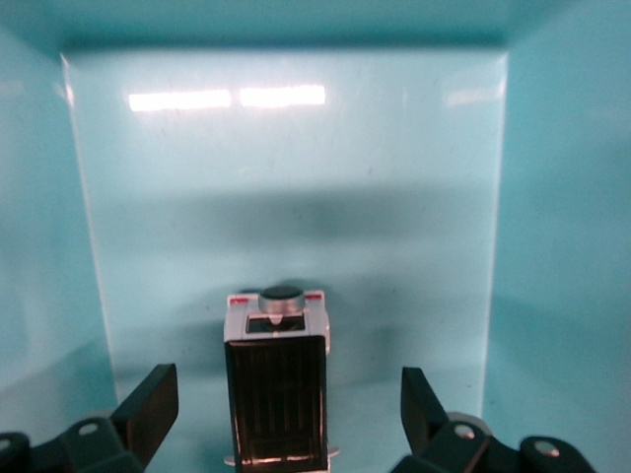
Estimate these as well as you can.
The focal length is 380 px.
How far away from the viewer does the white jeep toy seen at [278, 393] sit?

162 mm

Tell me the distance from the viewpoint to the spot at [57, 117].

171 mm

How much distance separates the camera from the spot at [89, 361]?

189 mm

